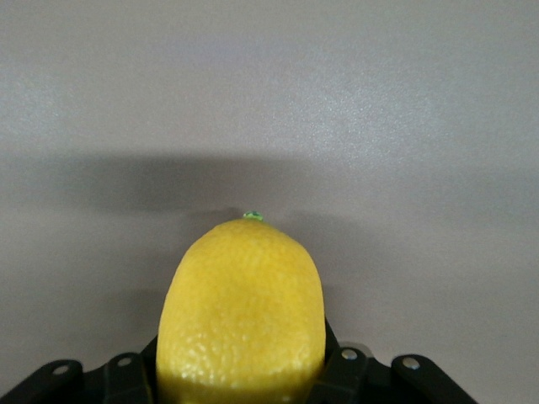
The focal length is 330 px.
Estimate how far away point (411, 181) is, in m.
0.17
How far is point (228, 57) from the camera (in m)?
0.16
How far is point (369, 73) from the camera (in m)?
0.16
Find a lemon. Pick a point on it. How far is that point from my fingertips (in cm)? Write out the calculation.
Where the fingertips would meet: at (250, 321), depth ≈ 16.4 cm
Lemon: at (242, 336), depth ≈ 8.9 cm
Forward = object depth - fingertip depth = 8.9 - 16.4 = -7.5 cm
Right of the fingertips ≈ 0.3 cm
Down from the fingertips ≈ -2.3 cm
Distance = sqrt(forward^2 + right^2 + down^2) = sqrt((-7.5)^2 + 0.3^2 + (-2.3)^2) = 7.9 cm
